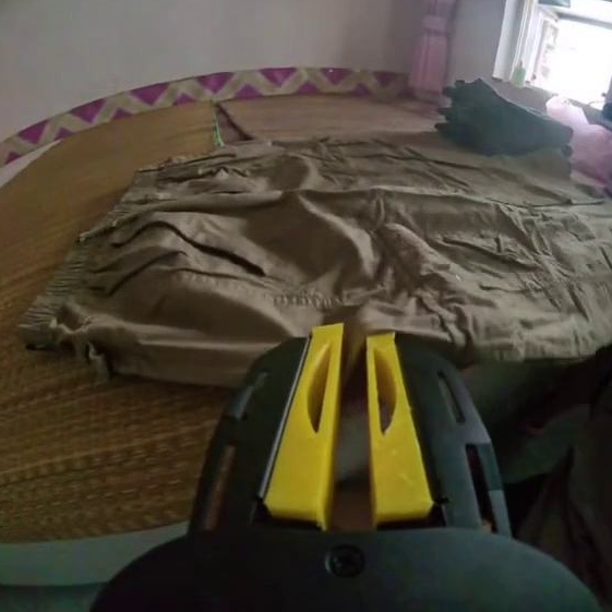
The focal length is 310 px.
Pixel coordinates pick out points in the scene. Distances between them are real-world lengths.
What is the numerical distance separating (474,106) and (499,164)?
241 millimetres

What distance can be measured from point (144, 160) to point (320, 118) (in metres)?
0.674

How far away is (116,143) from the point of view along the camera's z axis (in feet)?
2.886

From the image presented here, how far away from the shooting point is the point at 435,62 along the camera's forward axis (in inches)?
63.86

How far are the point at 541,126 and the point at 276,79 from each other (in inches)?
66.02

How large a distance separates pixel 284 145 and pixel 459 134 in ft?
2.038

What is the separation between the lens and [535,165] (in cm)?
69.3

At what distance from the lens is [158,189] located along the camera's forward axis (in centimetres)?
42.9

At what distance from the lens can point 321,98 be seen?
1550 millimetres

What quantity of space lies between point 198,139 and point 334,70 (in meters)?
1.631

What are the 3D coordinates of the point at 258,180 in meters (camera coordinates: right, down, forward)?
(-0.078, -0.193, 0.457)

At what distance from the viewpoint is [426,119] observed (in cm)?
117.5

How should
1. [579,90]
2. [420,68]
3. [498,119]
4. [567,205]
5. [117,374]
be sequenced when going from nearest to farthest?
[117,374] < [567,205] < [498,119] < [579,90] < [420,68]

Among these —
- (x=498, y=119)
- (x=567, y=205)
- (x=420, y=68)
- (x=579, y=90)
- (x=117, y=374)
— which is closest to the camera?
(x=117, y=374)

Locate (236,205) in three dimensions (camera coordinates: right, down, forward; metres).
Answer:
(-0.083, -0.116, 0.348)

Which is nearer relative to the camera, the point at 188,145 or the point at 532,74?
the point at 188,145

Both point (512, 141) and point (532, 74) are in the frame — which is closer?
point (512, 141)

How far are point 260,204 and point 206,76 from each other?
73.48 inches

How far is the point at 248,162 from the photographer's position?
50.1 cm

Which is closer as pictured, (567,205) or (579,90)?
(567,205)

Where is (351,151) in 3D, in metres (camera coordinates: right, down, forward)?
(0.083, -0.311, 0.571)

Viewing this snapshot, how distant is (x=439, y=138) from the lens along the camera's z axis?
0.812m

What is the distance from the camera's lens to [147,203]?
0.390 meters
